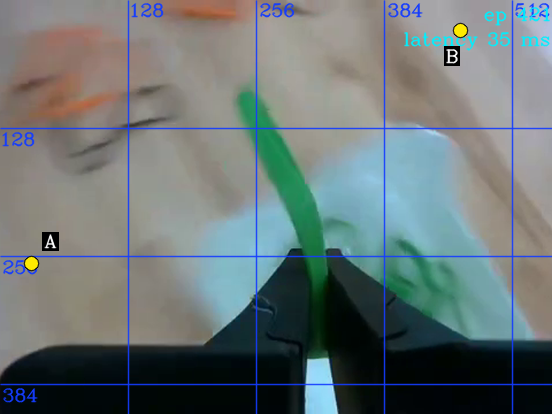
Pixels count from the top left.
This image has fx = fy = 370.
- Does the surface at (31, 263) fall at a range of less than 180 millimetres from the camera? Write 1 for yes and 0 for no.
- 0
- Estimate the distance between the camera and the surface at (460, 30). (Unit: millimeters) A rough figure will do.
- I'd say 271 millimetres.
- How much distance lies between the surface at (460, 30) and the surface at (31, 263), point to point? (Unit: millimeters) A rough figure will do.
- Best guess: 345 millimetres.
